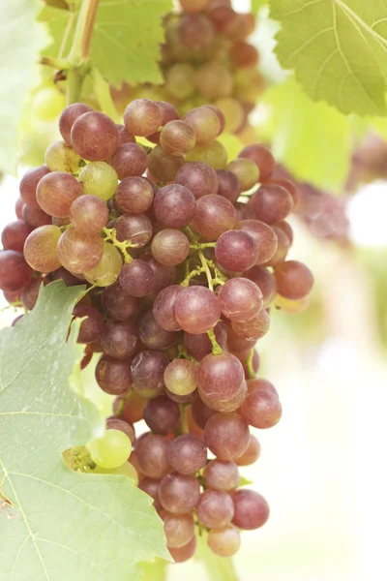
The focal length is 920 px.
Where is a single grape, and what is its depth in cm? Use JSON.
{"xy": [43, 248], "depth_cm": 35.0}
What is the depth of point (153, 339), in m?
0.357
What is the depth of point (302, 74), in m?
0.436
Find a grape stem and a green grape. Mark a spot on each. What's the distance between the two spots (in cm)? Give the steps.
Grape stem: pixel (118, 244), depth ~ 34.4 cm
Green grape: pixel (105, 267), depth ~ 34.7 cm
Difference in the image plane ~ 1.0 cm
Depth difference = 34.7 - 34.4 = 0.3 cm
Total distance = sqrt(difference in the image plane**2 + depth difference**2) = sqrt(1.0**2 + 0.3**2) = 1.0 cm
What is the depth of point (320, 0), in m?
0.393
